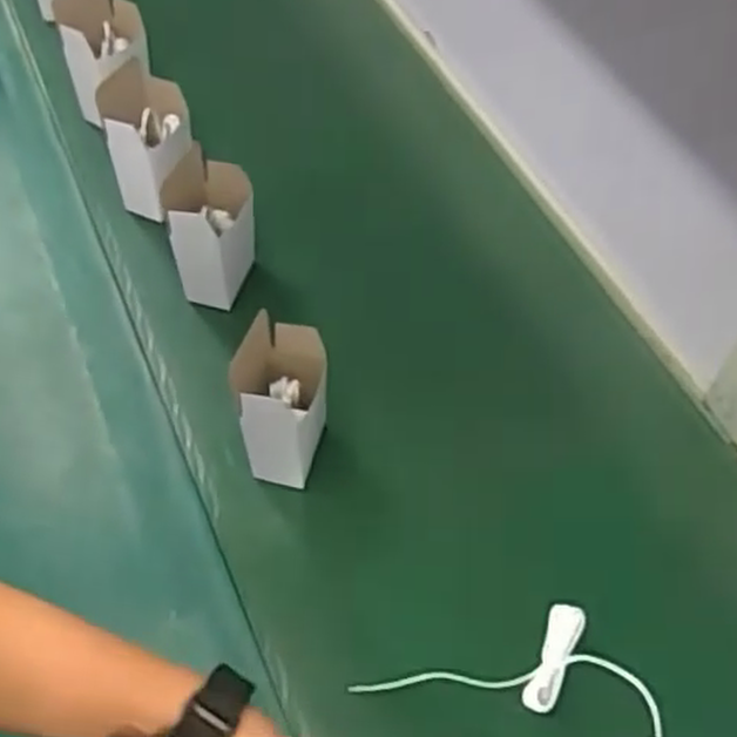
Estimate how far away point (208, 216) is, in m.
0.77
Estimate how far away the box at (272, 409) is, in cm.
68.8
